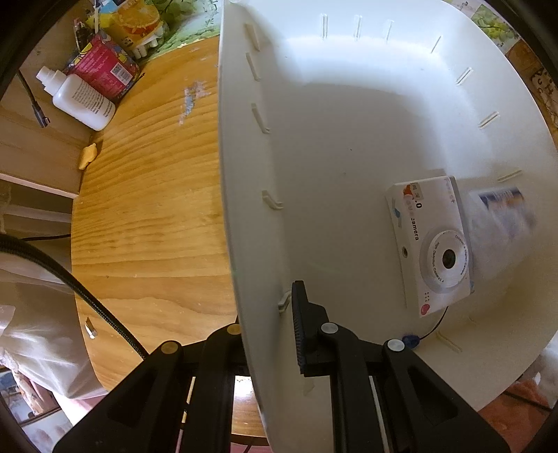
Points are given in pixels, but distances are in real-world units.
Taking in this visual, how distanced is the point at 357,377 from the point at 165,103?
0.462 meters

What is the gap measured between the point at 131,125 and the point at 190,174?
0.216 m

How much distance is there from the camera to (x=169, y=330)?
0.278 meters

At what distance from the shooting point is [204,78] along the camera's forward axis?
0.307 m

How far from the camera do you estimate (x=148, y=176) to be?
301mm

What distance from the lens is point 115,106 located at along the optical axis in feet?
1.104

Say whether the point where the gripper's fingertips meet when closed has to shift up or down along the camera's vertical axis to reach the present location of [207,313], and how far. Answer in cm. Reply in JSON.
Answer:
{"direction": "down", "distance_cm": 7.6}

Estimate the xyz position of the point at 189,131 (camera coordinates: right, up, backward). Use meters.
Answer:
(-0.144, 0.166, -0.298)

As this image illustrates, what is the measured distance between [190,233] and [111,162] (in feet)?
0.854

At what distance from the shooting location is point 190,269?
28.0 cm

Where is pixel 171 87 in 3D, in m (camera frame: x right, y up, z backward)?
(-0.213, 0.290, -0.315)

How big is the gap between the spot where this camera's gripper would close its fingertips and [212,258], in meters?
0.171

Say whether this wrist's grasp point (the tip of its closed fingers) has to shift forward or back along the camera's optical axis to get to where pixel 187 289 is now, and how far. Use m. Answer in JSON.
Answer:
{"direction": "forward", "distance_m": 0.148}

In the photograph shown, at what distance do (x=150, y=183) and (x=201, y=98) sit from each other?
171 millimetres

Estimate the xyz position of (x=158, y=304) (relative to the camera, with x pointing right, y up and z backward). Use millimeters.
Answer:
(-187, -109, -283)

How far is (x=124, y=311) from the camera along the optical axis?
11.51 inches

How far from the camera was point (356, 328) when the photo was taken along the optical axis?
21.8 centimetres

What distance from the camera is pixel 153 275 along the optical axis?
287 mm

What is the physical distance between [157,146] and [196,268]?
0.220 metres

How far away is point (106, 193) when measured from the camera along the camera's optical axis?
0.313 m

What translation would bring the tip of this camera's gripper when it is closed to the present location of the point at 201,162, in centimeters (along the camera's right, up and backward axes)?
(-11.3, 13.9, -15.9)

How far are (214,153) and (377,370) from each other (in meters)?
0.311
